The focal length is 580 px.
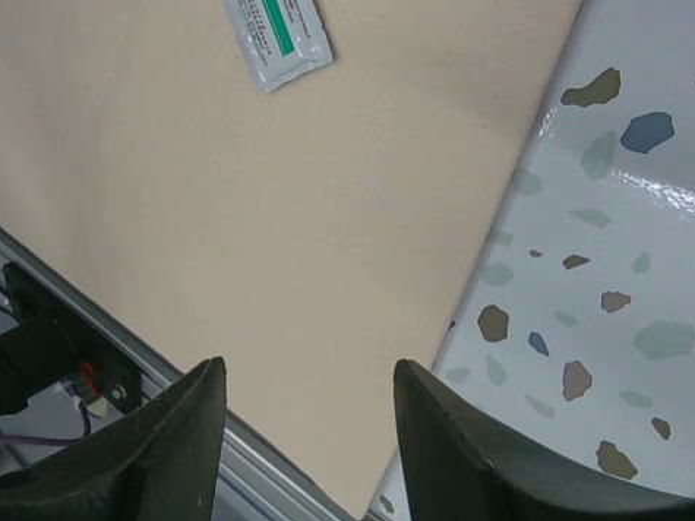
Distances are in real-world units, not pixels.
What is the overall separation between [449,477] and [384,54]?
18.5 centimetres

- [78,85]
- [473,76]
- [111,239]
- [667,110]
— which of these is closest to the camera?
[667,110]

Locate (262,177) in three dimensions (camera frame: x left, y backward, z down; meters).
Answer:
(0.044, -0.299, -0.042)

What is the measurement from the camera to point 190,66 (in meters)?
0.30

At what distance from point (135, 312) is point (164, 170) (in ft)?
0.46

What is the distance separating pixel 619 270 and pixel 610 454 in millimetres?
86

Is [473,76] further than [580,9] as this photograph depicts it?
Yes

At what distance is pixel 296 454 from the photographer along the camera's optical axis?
1.240 ft

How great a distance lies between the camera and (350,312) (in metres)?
0.30

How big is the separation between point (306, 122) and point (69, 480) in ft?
0.72

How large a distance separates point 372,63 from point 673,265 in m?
0.14

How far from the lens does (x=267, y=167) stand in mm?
294

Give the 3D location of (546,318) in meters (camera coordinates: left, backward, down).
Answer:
(-0.081, -0.240, 0.024)

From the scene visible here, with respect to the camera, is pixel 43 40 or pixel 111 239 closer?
pixel 43 40

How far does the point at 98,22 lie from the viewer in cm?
32.7

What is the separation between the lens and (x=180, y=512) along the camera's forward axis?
94mm

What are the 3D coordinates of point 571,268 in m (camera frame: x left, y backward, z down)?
(-0.086, -0.226, 0.003)

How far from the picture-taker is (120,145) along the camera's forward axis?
1.188 ft

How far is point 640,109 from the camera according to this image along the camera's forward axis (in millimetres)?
193

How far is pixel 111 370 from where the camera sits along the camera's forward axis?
19.38 inches

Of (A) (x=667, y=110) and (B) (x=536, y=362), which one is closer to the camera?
(A) (x=667, y=110)

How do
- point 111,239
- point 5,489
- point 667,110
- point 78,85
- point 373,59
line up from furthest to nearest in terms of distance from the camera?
point 111,239 > point 78,85 > point 373,59 > point 667,110 > point 5,489

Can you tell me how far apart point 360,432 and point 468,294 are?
12.3cm
